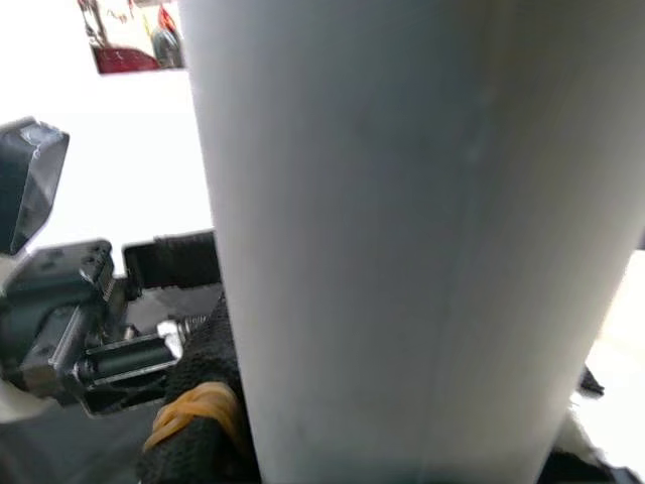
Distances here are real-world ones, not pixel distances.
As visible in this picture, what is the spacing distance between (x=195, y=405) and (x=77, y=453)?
207 millimetres

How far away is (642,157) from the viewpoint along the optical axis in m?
0.046

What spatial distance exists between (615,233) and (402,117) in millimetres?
30

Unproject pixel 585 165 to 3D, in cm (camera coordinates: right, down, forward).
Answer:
(2.9, -0.8, 4.4)

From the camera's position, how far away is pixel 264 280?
0.054 m

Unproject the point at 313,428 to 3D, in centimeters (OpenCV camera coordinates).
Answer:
(-0.1, 2.9, 6.0)

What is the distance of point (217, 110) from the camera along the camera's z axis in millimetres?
50

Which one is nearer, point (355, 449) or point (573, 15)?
point (573, 15)

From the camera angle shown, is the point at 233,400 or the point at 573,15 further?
the point at 233,400

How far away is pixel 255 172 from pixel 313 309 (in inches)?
0.72

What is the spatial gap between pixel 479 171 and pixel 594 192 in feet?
0.046

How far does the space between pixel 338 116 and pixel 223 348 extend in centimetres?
4.9

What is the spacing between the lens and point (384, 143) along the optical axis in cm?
4.3

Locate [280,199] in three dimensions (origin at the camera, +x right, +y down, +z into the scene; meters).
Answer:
(-0.005, -0.004, 0.049)

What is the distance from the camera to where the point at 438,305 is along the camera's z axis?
4.8 centimetres

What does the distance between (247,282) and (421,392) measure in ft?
0.090

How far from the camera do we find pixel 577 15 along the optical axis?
39 mm

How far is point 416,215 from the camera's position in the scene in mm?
45

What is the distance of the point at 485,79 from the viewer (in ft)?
0.133

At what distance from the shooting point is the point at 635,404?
0.213 m

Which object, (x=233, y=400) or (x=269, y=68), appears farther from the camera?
(x=233, y=400)
